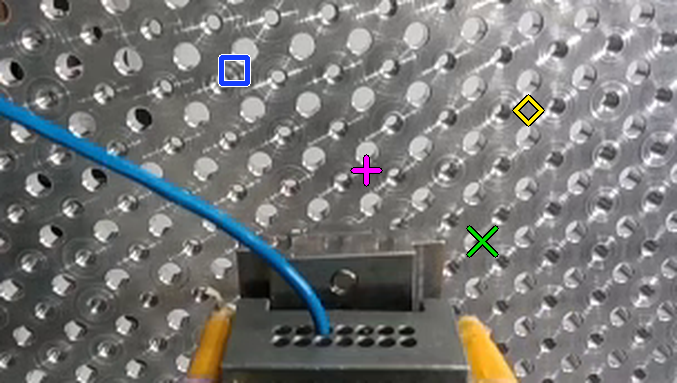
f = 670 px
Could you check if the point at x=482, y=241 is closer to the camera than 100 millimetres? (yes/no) No.
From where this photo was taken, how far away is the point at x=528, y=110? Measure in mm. Looks like 248 millimetres.
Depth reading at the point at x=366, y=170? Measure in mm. Depth: 248 millimetres.
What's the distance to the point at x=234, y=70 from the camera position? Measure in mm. The depth is 234 millimetres.
